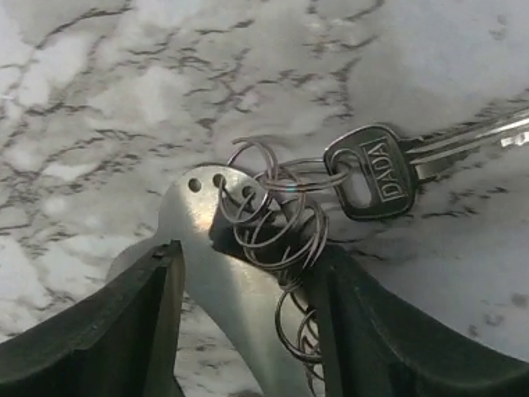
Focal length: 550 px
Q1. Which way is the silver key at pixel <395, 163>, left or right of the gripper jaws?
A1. Right.

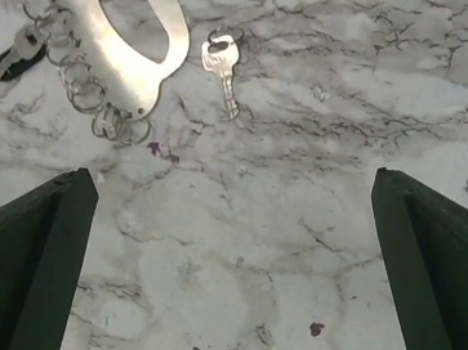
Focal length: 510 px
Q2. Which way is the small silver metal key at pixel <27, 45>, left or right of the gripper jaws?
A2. Left.

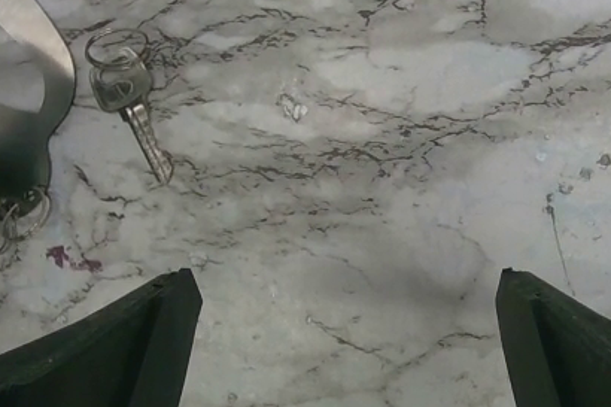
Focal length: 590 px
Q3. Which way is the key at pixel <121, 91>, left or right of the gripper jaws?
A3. Left.

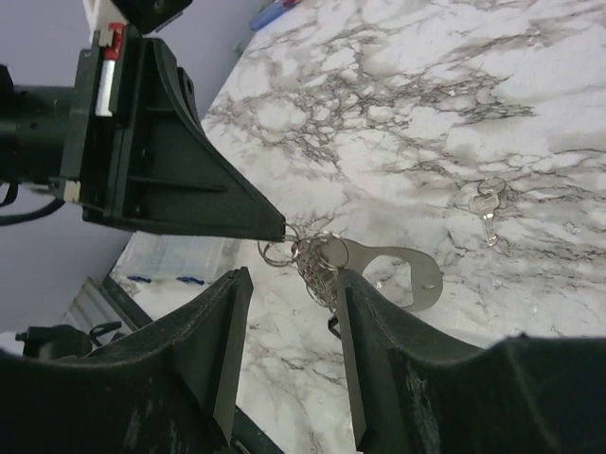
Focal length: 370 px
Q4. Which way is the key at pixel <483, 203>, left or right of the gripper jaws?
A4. Right.

